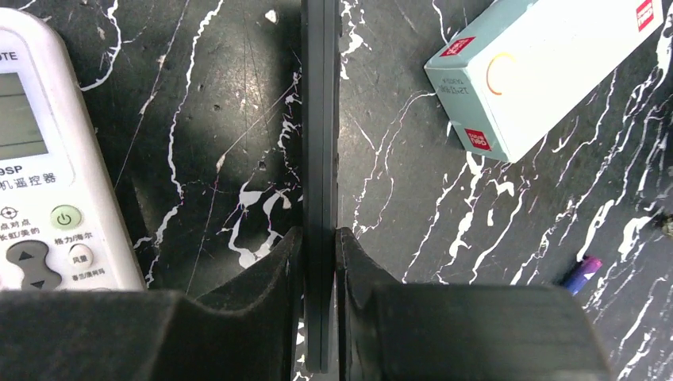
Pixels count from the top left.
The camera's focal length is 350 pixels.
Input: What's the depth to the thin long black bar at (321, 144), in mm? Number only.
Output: 114
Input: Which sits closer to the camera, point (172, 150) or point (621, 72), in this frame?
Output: point (172, 150)
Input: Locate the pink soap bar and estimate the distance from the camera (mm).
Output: not found
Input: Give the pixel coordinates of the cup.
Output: can't see any cup
